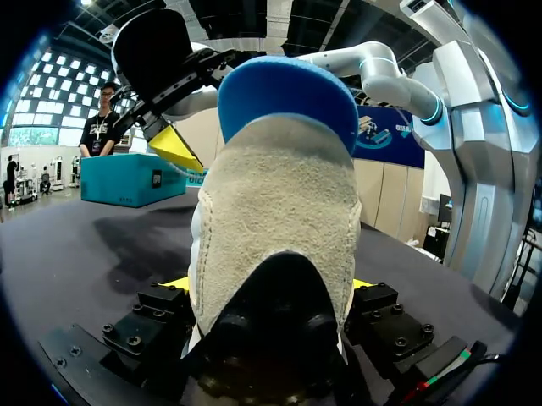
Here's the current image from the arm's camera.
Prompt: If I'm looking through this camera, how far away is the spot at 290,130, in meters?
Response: 0.064

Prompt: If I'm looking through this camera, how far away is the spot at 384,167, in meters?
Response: 2.065

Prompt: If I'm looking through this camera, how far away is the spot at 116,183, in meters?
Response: 0.352

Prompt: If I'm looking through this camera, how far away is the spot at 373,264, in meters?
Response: 0.217

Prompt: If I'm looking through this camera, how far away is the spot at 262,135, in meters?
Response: 0.064

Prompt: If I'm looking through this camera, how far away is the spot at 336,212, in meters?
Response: 0.061

